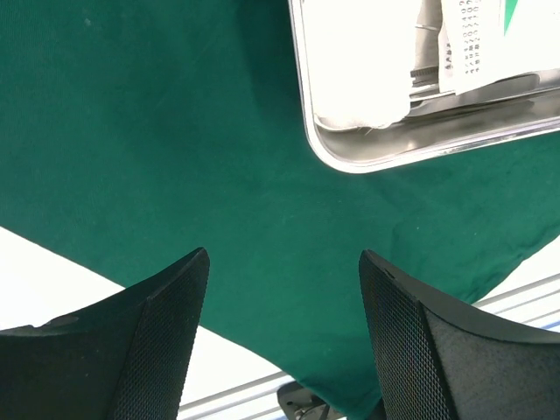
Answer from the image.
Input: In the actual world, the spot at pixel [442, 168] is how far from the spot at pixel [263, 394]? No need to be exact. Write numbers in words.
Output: Twenty-six centimetres.
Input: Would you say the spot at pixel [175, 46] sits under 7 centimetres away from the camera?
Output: No.
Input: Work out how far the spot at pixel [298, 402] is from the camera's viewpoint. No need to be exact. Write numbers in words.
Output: Thirty-three centimetres.
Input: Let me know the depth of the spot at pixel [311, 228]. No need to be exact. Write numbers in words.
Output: Twenty-four centimetres.
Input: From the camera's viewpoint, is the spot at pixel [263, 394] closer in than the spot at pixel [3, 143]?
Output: No.
